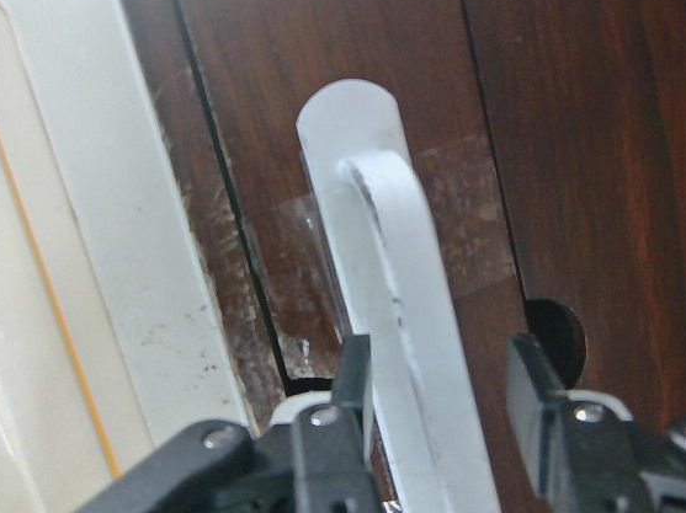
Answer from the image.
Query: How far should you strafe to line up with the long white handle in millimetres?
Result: left by 17 millimeters
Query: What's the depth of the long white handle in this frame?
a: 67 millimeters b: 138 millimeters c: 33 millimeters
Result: b
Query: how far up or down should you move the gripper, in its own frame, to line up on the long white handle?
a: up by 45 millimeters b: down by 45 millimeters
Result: a
